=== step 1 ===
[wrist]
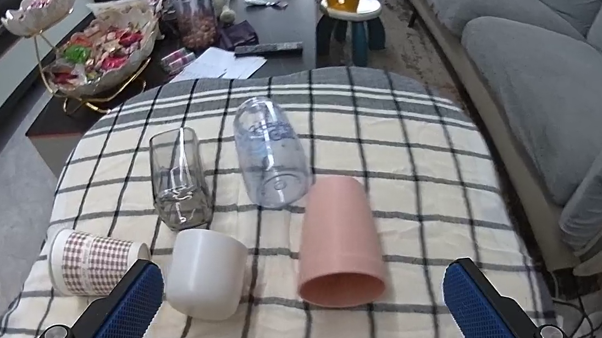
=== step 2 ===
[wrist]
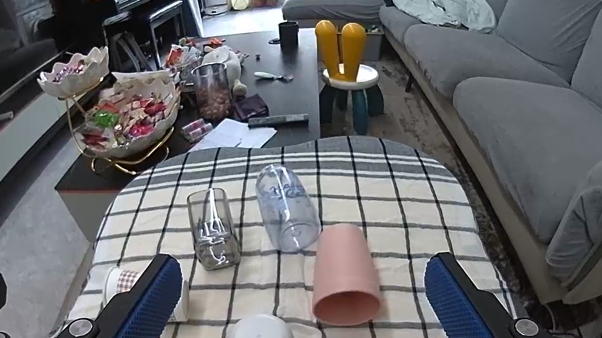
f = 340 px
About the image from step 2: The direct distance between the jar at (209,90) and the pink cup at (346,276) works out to 70.1 centimetres.
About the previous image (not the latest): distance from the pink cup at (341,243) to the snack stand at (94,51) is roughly 70.9 centimetres
